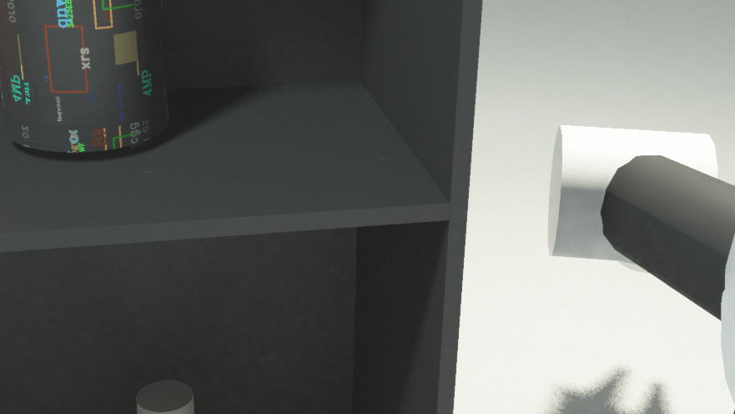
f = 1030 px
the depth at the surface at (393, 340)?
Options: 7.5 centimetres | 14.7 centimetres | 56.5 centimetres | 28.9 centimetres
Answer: 56.5 centimetres
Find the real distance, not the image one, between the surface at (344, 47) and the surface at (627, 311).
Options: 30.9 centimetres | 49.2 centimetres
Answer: 49.2 centimetres
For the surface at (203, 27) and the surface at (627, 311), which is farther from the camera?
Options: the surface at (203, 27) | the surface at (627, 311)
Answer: the surface at (627, 311)
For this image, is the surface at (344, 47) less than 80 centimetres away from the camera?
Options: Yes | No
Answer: Yes
